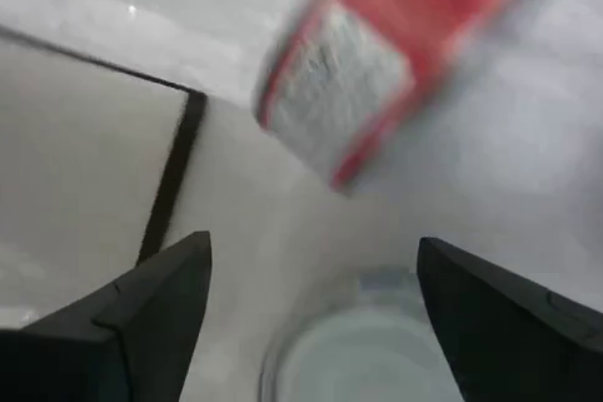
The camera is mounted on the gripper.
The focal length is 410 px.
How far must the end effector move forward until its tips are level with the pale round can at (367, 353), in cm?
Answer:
1.3 centimeters
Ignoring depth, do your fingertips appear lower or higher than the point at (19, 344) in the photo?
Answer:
Higher
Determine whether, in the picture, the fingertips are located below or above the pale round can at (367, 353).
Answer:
Above
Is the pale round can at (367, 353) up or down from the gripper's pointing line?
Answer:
Down
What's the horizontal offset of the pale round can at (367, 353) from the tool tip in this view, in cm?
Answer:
Right 1.9 centimeters
